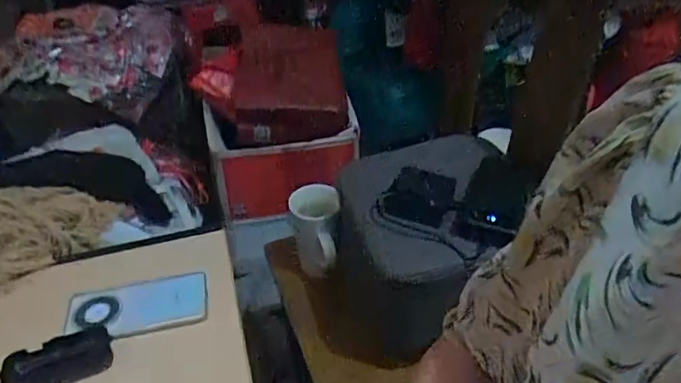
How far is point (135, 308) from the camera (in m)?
0.676
